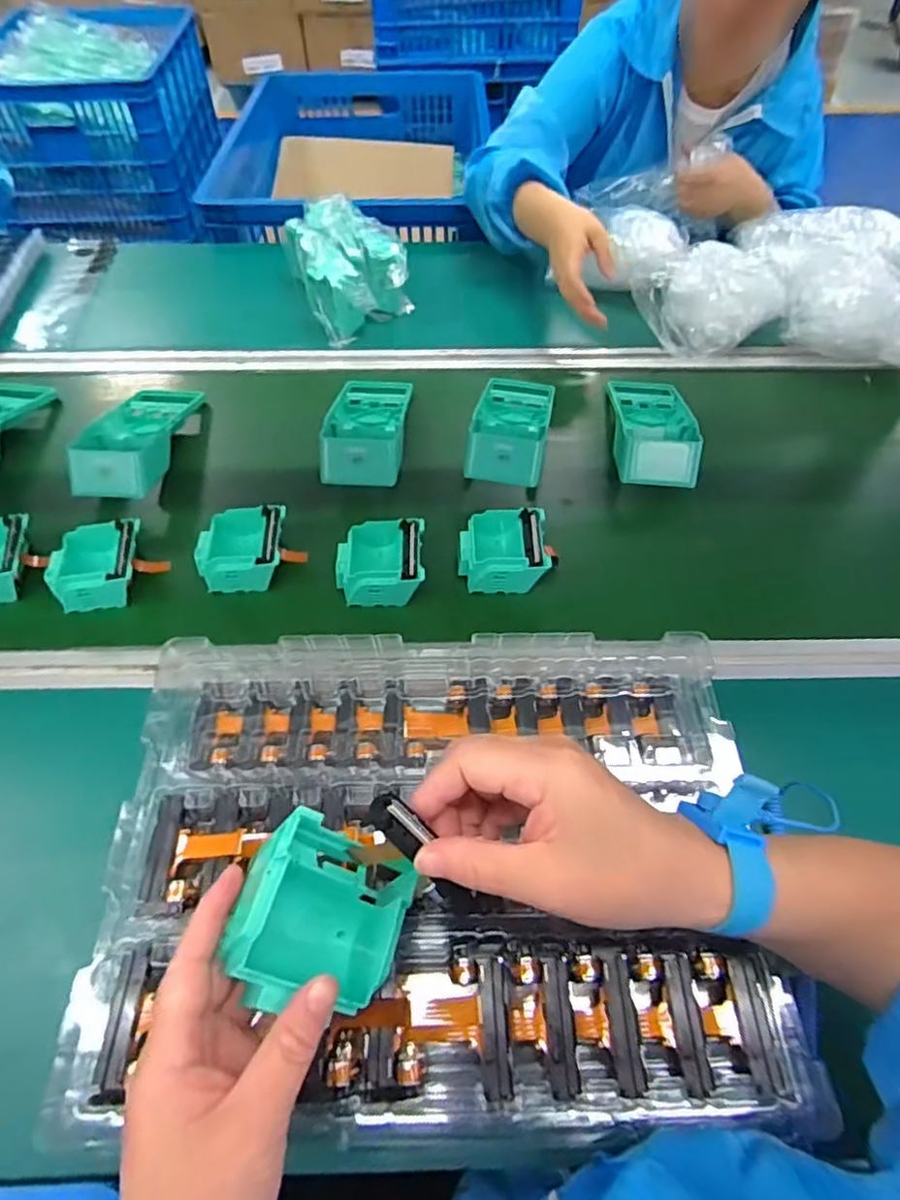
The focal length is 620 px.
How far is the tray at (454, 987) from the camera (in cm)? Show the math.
Endpoints: (44, 1112), (839, 1107)
Physical size: about 49.0 cm
Apparent size = sqrt((839 - 44)^2 + (1112 - 1107)^2) = 795 px
Depth = focal length * physical size / apparent size = 620 * 49.0 / 795 = 38.2 cm
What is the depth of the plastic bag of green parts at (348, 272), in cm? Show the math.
Endpoints: (318, 199), (379, 320)
Physical size: about 18.6 cm
Apparent size = sqrt((379 - 318)^2 + (320 - 199)^2) = 136 px
Depth = focal length * physical size / apparent size = 620 * 18.6 / 136 = 84.8 cm
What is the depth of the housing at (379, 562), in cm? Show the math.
Endpoints: (334, 568), (424, 568)
Physical size: about 8.4 cm
Apparent size = 424 - 334 = 90 px
Depth = focal length * physical size / apparent size = 620 * 8.4 / 90 = 57.9 cm
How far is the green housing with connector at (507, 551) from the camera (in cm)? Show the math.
Endpoints: (457, 554), (556, 555)
Physical size: about 9.4 cm
Apparent size = sqrt((556 - 457)^2 + (555 - 554)^2) = 99 px
Depth = focal length * physical size / apparent size = 620 * 9.4 / 99 = 58.9 cm
